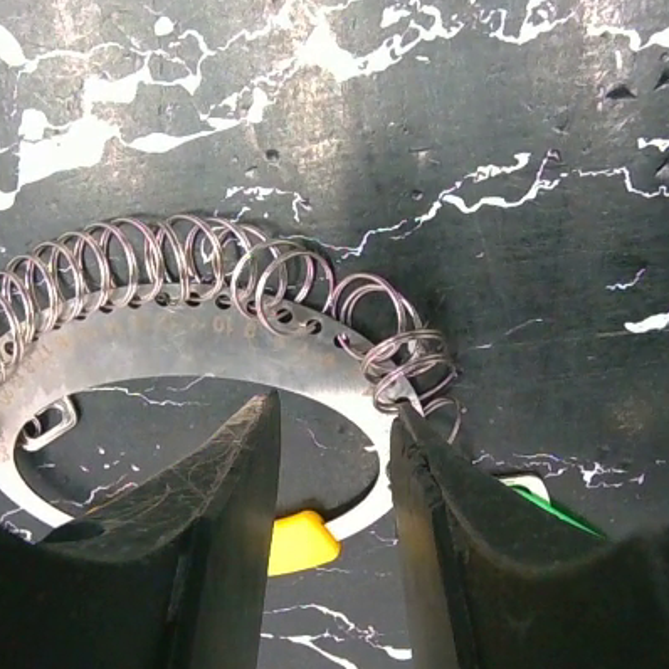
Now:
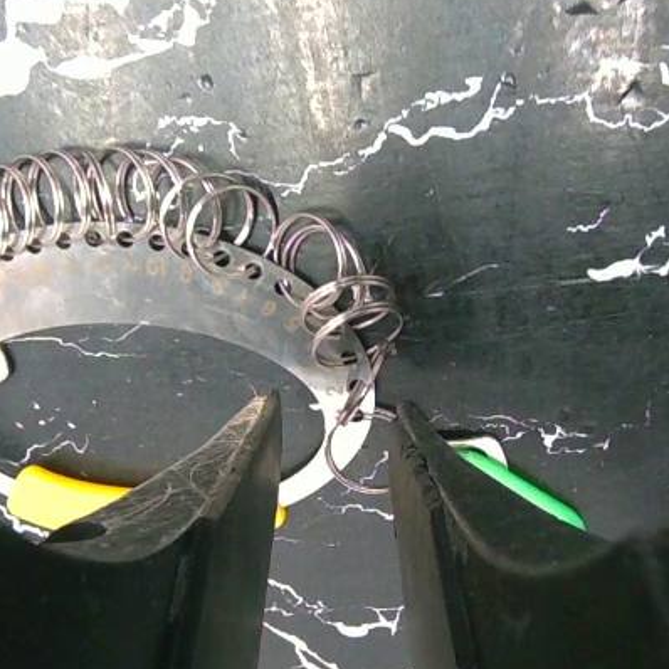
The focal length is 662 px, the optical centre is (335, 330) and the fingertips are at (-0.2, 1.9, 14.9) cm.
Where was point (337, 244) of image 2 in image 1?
[395, 302]
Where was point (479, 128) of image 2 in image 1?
[527, 198]
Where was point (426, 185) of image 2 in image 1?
[477, 249]
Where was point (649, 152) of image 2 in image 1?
out of view
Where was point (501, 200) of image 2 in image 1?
[546, 262]
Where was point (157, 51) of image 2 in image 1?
[226, 128]
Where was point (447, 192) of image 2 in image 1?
[497, 254]
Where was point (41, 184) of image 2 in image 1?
[111, 248]
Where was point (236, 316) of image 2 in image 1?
[296, 368]
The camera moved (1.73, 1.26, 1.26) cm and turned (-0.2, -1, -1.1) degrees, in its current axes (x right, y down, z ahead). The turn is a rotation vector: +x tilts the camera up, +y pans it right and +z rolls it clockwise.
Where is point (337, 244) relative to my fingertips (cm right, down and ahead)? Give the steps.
Same point in image 1: (395, 302)
Lens distortion: small
With the camera's turn undone = (395, 302) rotated by (0.2, 1, 1.1) degrees = (407, 301)
Shift in x = 407 - 337 = 70 px
Pixels from centre = 407 - 335 = 72 px
Depth = (focal length × move right - pixels from centre × move ahead) / shift = (662 × 1.73 - 72 × 1.26) / 70 = (1145.26 - 90.72) / 70 = 1054.54 / 70 = 15.1 cm
Right of the camera = (x - centre x) × depth / focal length = (337 - 335) × 15.1 / 662 = 0.0 cm
Down from the camera = (y - centre y) × depth / focal length = (244 - 330) × 15.1 / 662 = -2.0 cm
Offset = (right, down, depth) - fingertips = (0.0, -2.0, 15.1) - (-0.2, 1.9, 14.9) = (0.2, -3.9, 0.2) cm
Would closing now pinch that exact spot? no
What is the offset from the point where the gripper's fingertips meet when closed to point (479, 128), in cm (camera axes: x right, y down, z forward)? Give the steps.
Same point in image 1: (527, 198)
Lens distortion: small
With the camera's turn undone = (527, 198) rotated by (0.2, 1, 1.1) degrees = (542, 199)
Shift in y = 199 - 128 = 71 px
Pixels from centre = 199 - 330 = -131 px
Depth = (focal length × move down - pixels from centre × move ahead) / shift = (662 × 1.26 - (-131) × 1.26) / 71 = (834.12 - (-165.06)) / 71 = 999.18 / 71 = 14.1 cm
Right of the camera = (x - centre x) × depth / focal length = (479 - 335) × 14.1 / 662 = 3.1 cm
Down from the camera = (y - centre y) × depth / focal length = (128 - 330) × 14.1 / 662 = -4.3 cm
Offset = (right, down, depth) - fingertips = (3.1, -4.3, 14.1) - (-0.2, 1.9, 14.9) = (3.3, -6.2, -0.8) cm
Would closing now pinch that exact spot? no
